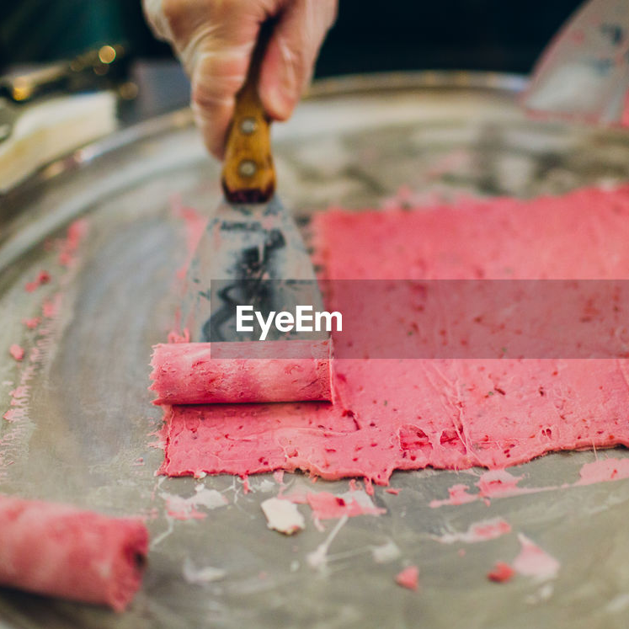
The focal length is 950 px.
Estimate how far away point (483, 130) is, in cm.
61.4
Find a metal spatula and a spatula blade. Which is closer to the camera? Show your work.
Metal spatula: at (248, 233), depth ≈ 44.6 cm
Spatula blade: at (601, 56), depth ≈ 55.5 cm
Depths: 44.6 < 55.5
Closer to the camera: metal spatula
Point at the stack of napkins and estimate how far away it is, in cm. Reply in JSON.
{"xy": [3, 159], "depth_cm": 52.8}
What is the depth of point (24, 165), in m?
0.55
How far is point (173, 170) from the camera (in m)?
0.58
